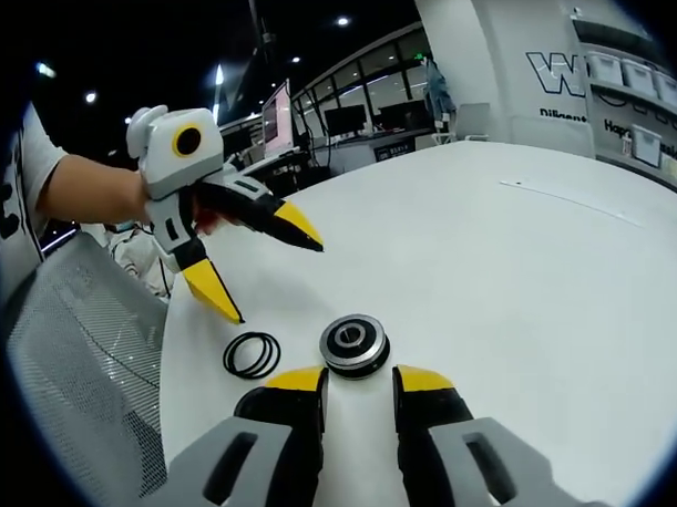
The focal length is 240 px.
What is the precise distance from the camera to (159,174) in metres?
0.136

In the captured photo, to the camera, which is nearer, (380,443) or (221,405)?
(380,443)

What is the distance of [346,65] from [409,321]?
458.1 cm

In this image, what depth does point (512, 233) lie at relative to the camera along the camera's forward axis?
21.2cm

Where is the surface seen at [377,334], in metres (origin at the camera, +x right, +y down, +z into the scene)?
(0.024, 0.050, 0.137)

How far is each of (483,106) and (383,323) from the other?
2341mm

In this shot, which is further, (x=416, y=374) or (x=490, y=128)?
(x=490, y=128)

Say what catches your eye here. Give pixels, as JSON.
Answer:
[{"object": "rings", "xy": [252, 354]}]

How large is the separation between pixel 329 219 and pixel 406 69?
3572 millimetres

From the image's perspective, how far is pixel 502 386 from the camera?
92 millimetres

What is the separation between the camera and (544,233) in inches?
7.55

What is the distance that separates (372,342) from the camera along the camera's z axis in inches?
5.28

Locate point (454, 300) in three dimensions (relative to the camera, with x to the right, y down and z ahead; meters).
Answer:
(0.090, 0.036, 0.163)

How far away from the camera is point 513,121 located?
80.4 cm

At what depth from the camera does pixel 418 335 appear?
147 millimetres

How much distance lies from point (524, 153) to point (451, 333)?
0.759m

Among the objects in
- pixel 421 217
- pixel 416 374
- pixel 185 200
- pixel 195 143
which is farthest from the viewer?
pixel 421 217

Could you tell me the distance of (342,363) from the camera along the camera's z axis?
0.128m
